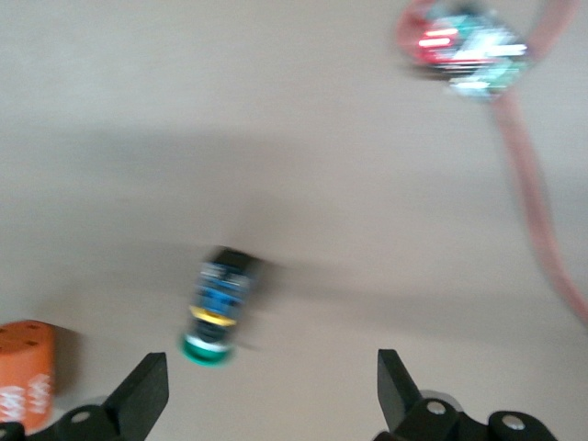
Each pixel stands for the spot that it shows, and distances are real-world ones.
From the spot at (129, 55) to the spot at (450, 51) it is 20.1 cm.
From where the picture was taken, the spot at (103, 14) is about 22.6 cm away.
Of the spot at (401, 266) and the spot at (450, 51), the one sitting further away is the spot at (401, 266).
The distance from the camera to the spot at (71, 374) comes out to 30.7 cm.
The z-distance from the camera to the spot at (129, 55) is 23.1 cm.
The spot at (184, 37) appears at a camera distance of 22.5 cm.
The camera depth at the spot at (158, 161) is 24.8 cm.
